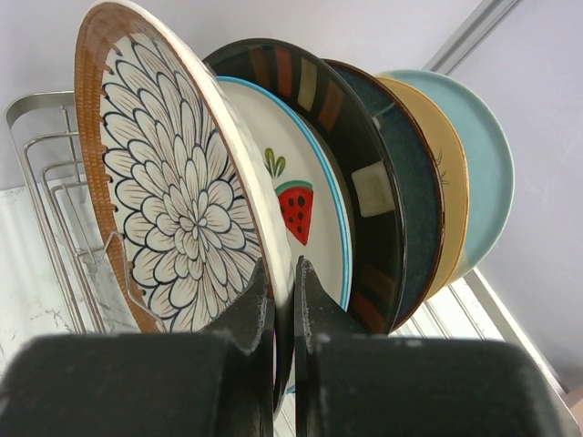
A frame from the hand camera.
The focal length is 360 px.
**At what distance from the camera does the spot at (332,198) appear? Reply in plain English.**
Close to 7 inches.

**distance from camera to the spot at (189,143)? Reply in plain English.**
About 7 inches.

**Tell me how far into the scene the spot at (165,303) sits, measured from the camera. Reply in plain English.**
The camera is 9 inches from the spot at (165,303).

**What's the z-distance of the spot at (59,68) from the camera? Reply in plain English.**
Maybe 9 inches.

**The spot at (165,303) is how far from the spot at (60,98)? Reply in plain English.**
The distance is about 6 inches.

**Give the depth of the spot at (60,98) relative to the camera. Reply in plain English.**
9 inches from the camera.

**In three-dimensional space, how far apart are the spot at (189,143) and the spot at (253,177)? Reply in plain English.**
3 inches or so.

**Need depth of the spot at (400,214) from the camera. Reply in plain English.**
Estimated at 6 inches.

